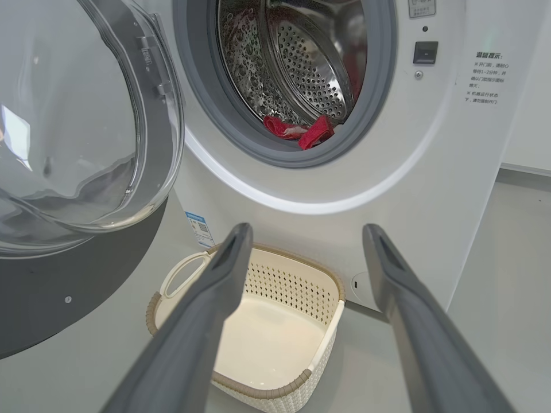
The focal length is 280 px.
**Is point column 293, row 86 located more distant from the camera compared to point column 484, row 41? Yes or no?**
Yes

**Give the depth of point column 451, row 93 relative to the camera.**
27.7 centimetres

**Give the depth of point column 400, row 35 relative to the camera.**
29.1 centimetres

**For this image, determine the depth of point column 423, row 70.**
29.5 centimetres

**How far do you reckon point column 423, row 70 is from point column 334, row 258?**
31.2 centimetres

